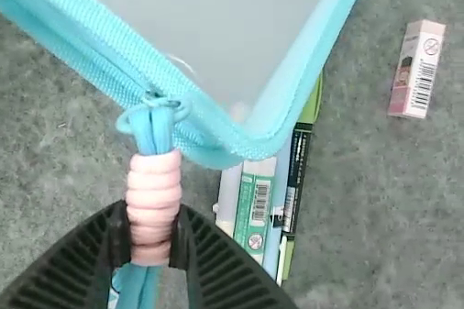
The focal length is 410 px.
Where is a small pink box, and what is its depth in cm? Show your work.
Pixel: (414, 70)
Edges: (406, 115), (427, 20)
Size in the image = √((427 − 406)² + (115 − 20)²) = 97 px
True size ≈ 6.4 cm
Depth = focal length × true size ÷ size in the image = 410 × 6.4 ÷ 97 = 27.1 cm
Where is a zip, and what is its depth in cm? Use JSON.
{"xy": [152, 104], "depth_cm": 12.0}
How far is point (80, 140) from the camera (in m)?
0.245
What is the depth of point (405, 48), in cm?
27.0
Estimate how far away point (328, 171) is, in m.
0.269
